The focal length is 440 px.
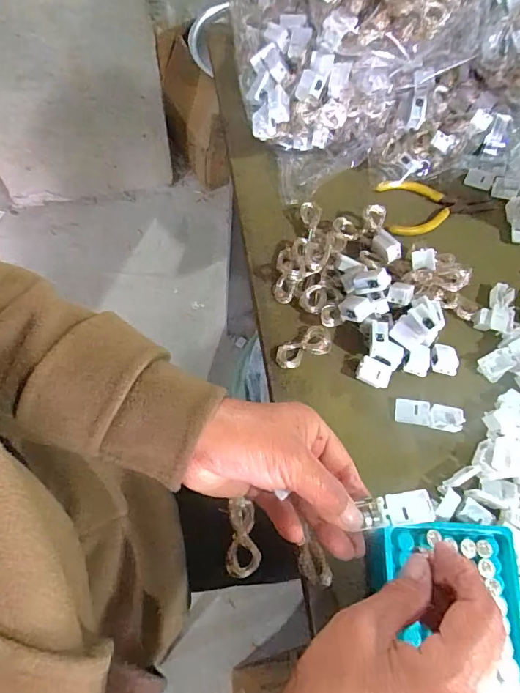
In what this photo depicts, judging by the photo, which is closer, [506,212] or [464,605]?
[464,605]

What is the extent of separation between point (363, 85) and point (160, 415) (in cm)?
34.7

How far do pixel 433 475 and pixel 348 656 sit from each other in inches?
6.87

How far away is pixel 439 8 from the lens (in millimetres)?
334

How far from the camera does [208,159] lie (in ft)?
3.85

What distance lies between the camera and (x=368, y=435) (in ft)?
1.18

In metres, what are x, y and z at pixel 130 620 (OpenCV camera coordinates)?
(-0.098, 0.208, 0.331)

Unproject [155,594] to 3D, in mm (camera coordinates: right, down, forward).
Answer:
(-92, 218, 382)

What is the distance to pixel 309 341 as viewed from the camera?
37.2 cm

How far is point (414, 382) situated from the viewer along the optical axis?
374 mm

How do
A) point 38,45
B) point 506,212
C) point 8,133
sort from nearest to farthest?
point 506,212 < point 38,45 < point 8,133

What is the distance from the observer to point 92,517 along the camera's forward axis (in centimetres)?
33.7

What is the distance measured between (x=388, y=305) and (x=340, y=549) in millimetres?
201

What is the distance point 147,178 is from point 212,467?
1.14 meters

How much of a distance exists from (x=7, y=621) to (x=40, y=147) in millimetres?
1106

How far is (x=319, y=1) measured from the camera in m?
0.32

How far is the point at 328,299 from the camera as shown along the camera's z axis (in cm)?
39.3

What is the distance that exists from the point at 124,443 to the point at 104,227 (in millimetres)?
1100

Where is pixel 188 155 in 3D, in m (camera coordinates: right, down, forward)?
(-0.207, -0.554, 1.263)

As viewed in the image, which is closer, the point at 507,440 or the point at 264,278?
the point at 507,440

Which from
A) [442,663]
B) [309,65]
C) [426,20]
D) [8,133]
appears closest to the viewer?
[442,663]

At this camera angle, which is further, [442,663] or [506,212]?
[506,212]

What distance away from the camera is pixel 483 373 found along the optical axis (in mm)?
383
